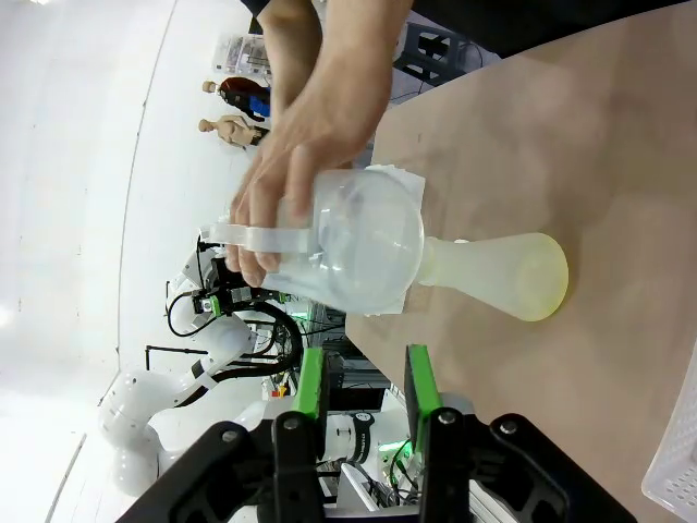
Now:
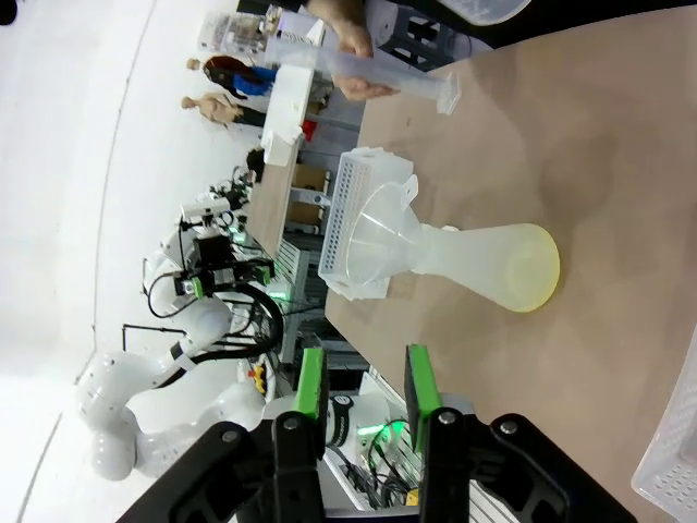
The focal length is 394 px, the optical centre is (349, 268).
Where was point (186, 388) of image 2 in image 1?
[208, 406]
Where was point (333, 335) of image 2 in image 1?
[355, 353]
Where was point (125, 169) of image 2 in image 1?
[145, 192]
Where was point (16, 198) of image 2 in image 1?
[37, 222]
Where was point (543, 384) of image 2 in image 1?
[556, 393]
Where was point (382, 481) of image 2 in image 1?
[404, 496]
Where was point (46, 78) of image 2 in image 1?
[63, 104]
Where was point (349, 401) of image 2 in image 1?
[369, 418]
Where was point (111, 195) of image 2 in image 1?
[132, 218]
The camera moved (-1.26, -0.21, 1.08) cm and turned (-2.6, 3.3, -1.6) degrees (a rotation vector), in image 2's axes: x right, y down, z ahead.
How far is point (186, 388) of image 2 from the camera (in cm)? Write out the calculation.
In image 1: (208, 406)
Lens distortion: too large to triangulate
Estimated depth ~ 380.8 cm
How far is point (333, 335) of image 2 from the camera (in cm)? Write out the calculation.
In image 1: (355, 353)
Lens distortion: small
With the camera's turn undone = (355, 353) rotated by (2.6, -3.3, 1.6) degrees = (330, 334)
Parallax in x = 330 - 333 = -3 px, too small to triangulate
Estimated depth ~ 246.1 cm
